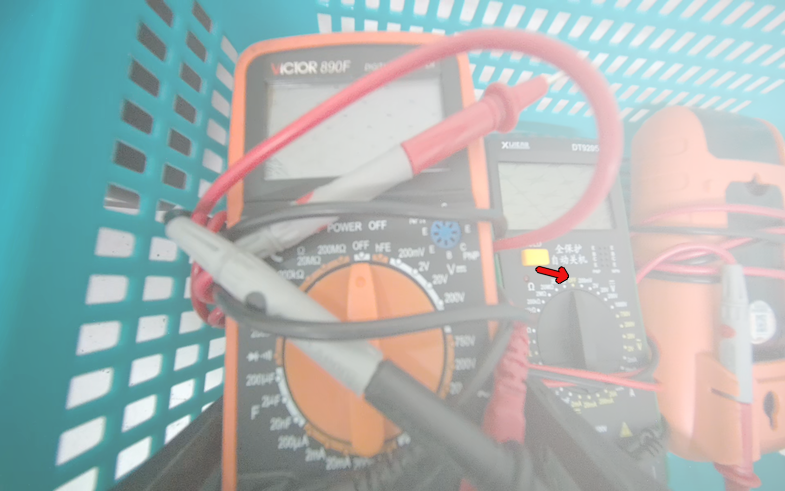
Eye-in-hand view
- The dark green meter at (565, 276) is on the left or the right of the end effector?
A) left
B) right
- B)
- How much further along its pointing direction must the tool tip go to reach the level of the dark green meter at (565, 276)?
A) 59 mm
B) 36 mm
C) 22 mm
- A)
